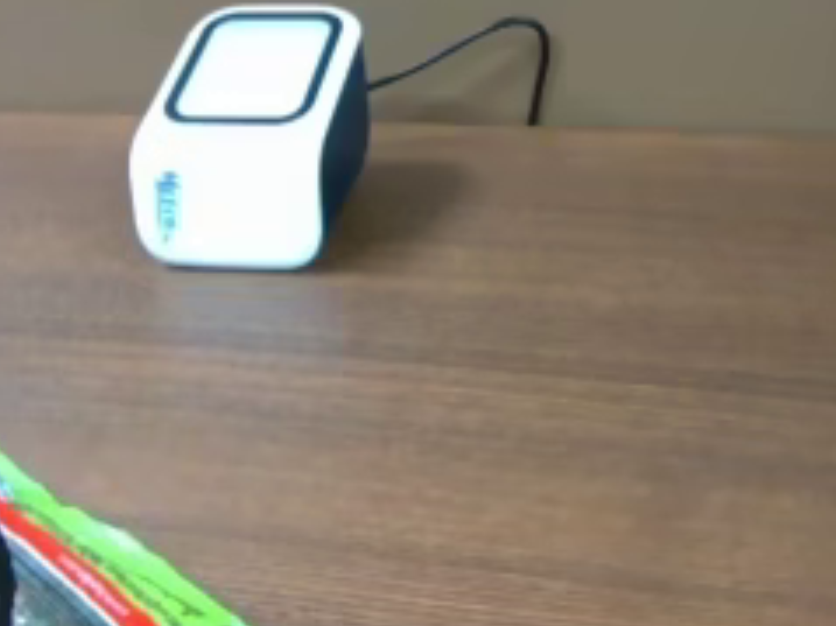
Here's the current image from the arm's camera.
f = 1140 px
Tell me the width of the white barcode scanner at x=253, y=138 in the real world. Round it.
10 cm
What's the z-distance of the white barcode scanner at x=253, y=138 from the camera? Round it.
50 cm
